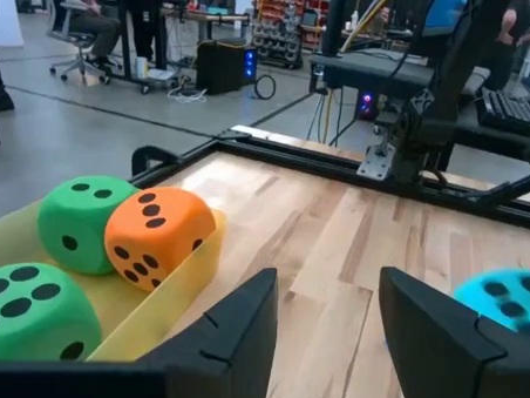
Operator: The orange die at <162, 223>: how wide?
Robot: About 0.102m.
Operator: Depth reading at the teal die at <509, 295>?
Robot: 0.260m.
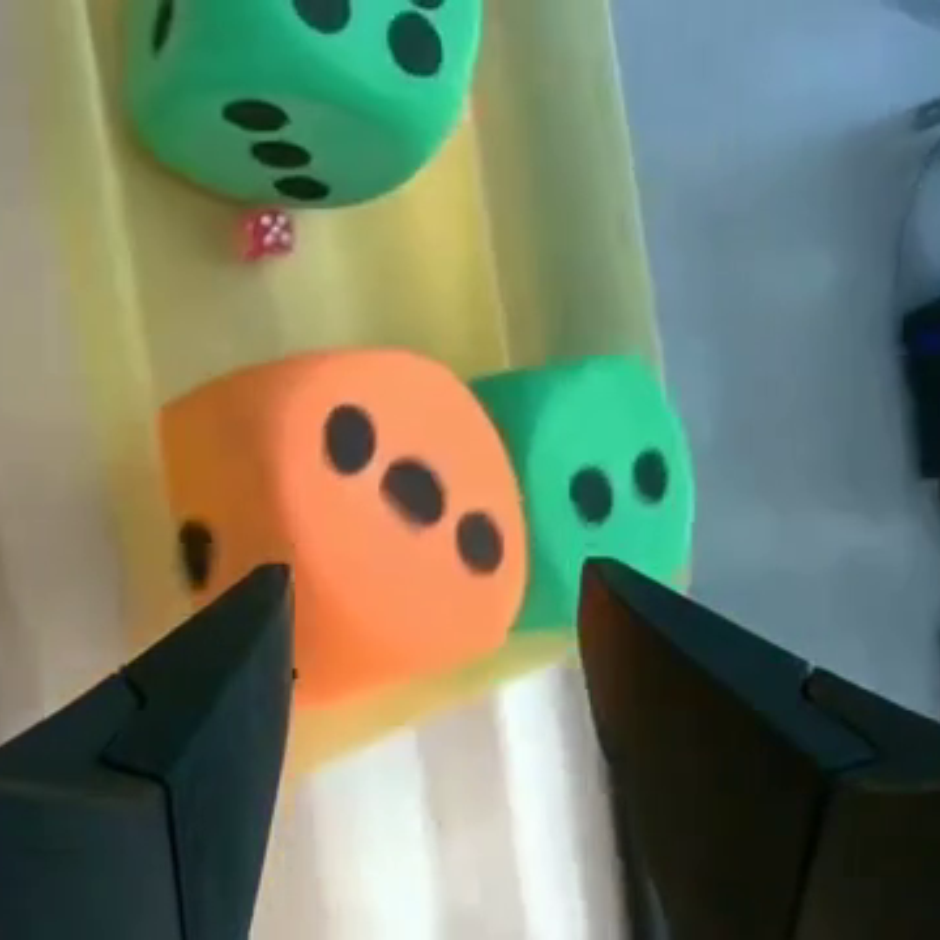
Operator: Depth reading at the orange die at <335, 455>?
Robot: 0.194m.
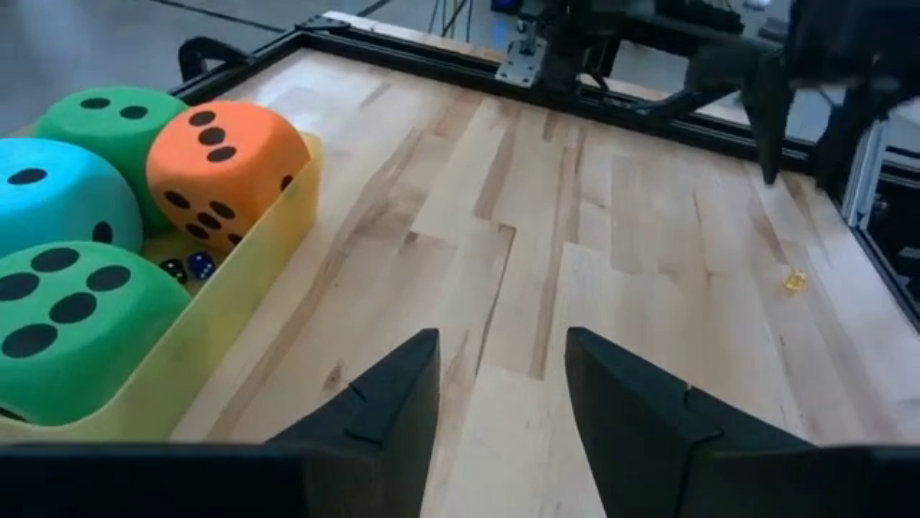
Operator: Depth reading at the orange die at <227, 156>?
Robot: 0.291m.
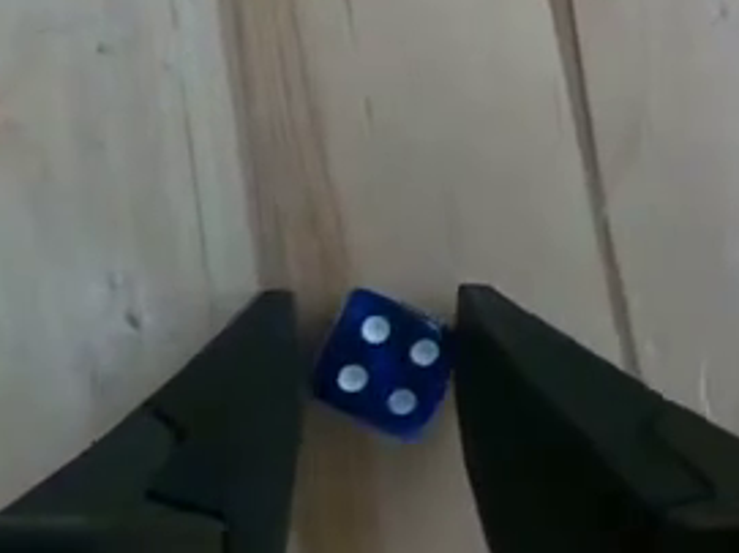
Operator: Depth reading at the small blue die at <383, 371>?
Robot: 0.098m.
